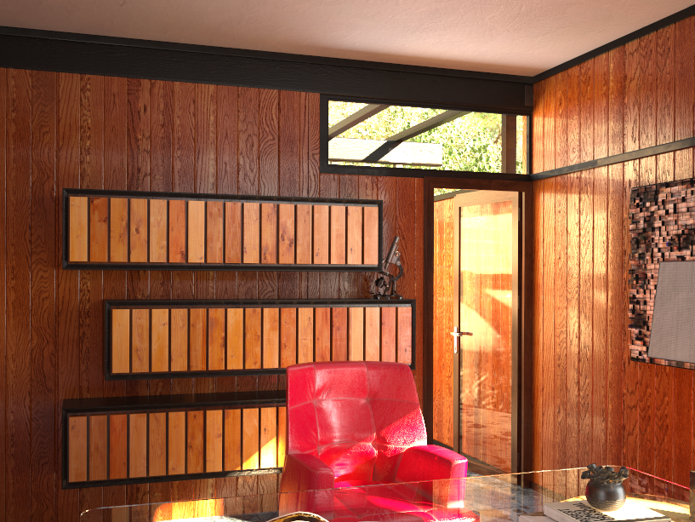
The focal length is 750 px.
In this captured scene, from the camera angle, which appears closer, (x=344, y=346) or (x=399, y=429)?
(x=399, y=429)

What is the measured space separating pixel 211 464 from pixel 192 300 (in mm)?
835

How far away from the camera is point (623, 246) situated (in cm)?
400

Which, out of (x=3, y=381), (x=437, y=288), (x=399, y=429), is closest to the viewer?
(x=399, y=429)

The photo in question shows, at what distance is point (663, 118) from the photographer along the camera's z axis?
12.3ft

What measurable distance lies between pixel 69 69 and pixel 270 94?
1.07 m

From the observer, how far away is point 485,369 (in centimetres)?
509

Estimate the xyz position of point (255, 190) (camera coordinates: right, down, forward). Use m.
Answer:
(-0.51, -0.39, 4.19)

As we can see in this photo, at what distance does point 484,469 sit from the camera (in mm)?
5060

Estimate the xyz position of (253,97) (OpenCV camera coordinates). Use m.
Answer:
(-0.53, -0.91, 4.20)

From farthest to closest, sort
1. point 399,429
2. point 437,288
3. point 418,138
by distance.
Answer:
point 437,288 → point 418,138 → point 399,429

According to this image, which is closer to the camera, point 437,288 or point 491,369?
point 491,369

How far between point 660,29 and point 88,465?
350 centimetres

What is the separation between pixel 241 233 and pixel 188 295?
490 millimetres

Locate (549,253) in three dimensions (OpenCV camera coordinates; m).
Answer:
(1.22, -0.04, 4.61)

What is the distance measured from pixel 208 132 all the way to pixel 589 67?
84.4 inches

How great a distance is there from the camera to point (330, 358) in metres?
4.02

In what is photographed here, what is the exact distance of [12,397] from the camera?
12.3ft

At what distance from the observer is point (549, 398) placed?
4.58 m

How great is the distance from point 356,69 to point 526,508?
2885 millimetres

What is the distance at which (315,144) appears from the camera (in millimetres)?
4316

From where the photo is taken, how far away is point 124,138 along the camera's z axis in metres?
3.96
